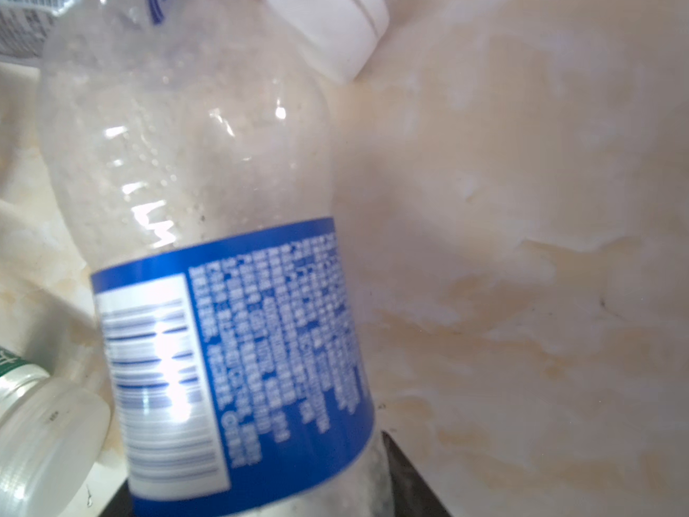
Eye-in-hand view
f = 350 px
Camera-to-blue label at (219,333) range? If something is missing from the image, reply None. about 5.5cm
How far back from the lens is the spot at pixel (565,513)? about 11.9cm
